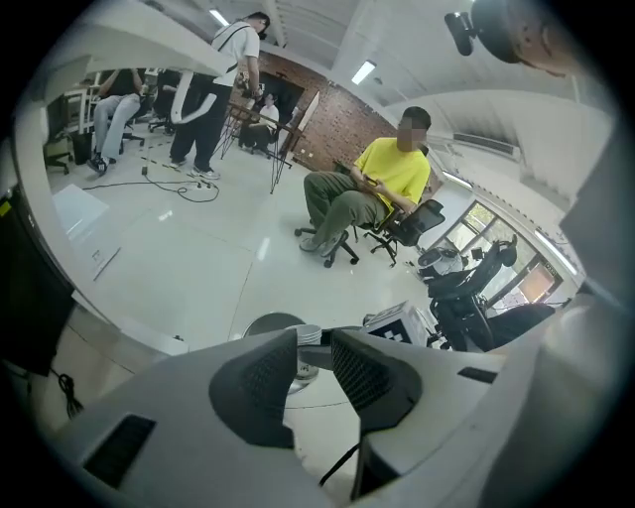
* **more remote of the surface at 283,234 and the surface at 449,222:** The surface at 449,222.
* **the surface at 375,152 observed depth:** 0.9 metres.
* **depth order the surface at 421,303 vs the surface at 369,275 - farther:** The surface at 421,303.
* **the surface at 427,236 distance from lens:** 4.6 metres.
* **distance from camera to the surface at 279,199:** 1.7 metres.
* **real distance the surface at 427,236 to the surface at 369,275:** 4.6 metres.
